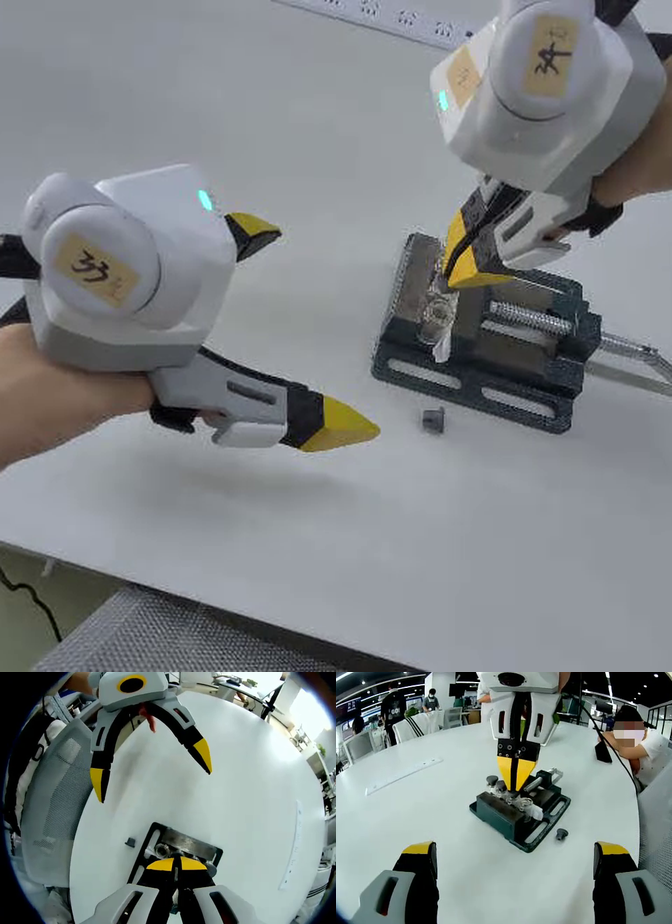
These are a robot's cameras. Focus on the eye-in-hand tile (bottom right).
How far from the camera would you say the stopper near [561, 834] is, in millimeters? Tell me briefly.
Its depth is about 195 millimetres.
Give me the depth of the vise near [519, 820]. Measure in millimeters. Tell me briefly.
I'd estimate 183 millimetres.
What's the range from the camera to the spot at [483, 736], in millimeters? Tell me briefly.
That's 717 millimetres.
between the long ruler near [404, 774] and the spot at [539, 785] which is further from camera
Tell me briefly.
The long ruler near [404, 774], it's more distant.
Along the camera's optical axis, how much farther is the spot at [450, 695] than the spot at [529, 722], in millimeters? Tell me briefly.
Approximately 2486 millimetres.
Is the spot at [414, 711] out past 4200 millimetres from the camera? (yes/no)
no
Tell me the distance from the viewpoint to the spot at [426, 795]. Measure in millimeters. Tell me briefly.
The camera is 294 millimetres from the spot at [426, 795].
